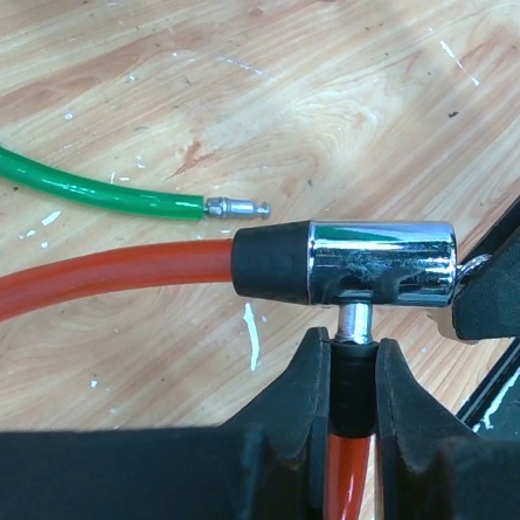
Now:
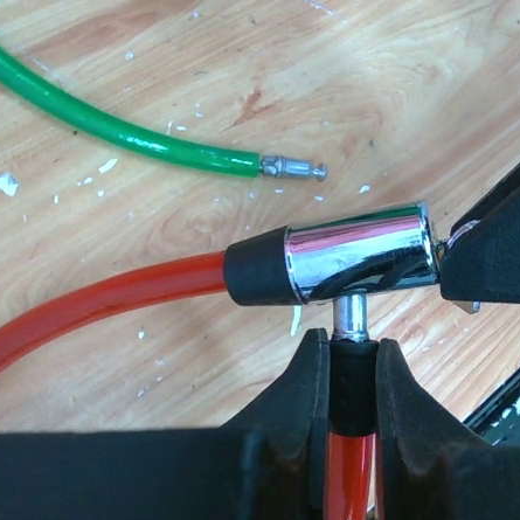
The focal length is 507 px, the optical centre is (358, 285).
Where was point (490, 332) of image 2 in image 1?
[447, 350]
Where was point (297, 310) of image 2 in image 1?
[255, 344]
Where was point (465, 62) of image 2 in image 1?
[387, 108]
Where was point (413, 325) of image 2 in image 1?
hidden
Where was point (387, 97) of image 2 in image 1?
[320, 141]
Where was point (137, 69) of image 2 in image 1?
[77, 128]
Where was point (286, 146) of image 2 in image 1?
[229, 190]
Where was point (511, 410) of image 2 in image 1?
[480, 425]
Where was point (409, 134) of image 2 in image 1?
[345, 173]
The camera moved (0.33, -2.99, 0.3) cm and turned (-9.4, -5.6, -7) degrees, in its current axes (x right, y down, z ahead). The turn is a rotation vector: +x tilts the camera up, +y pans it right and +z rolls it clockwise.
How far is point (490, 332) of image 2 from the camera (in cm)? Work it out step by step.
In image 1: (447, 350)
Lens distortion: small
Without the rotation = (447, 350) rotated by (9.4, 5.6, 7) degrees = (494, 281)
Parallax in y = 281 − 332 = -51 px
Pixels from centre = 281 − 285 = -4 px
Depth = (focal length × move down − pixels from centre × move ahead) ÷ parallax = (507 × (-2.99) − (-4) × 0.3) ÷ (-51) = (-1515.93 − (-1.2)) ÷ (-51) = -1514.73 ÷ (-51) = 29.7 cm
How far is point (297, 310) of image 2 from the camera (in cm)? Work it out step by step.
In image 1: (255, 344)
Lens distortion: small
Without the rotation = (255, 344) rotated by (9.4, 5.6, 7) degrees = (305, 251)
Parallax in y = 251 − 310 = -59 px
Pixels from centre = 251 − 285 = -34 px
Depth = (focal length × move down − pixels from centre × move ahead) ÷ parallax = (507 × (-2.99) − (-34) × 0.3) ÷ (-59) = (-1515.93 − (-10.2)) ÷ (-59) = -1505.73 ÷ (-59) = 25.5 cm
